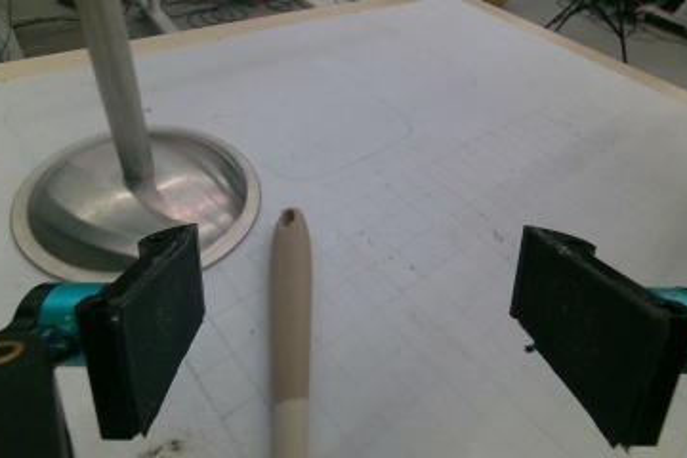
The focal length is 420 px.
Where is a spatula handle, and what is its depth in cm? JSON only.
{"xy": [291, 315], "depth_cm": 20.8}
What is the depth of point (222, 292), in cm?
22.5
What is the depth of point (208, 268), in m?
0.236
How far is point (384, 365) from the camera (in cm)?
20.8
